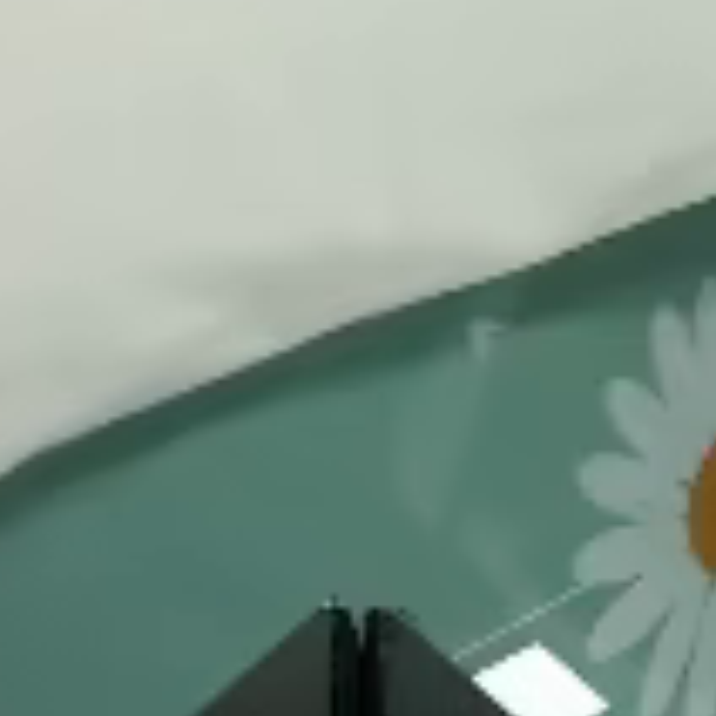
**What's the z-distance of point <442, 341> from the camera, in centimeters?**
~34.9 cm.

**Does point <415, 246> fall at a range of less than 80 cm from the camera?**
Yes.

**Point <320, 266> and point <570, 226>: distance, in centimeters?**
~7.2 cm.

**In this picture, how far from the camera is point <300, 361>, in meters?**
~0.326 m.

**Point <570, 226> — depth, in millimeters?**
~371 mm.

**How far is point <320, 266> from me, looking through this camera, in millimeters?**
~326 mm.

